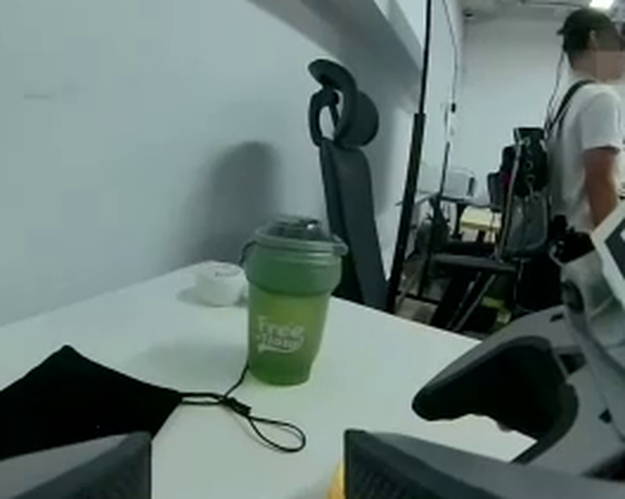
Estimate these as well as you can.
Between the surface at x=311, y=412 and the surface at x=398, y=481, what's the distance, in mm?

Roughly 245 mm.

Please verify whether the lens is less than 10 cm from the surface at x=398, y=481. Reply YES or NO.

YES.

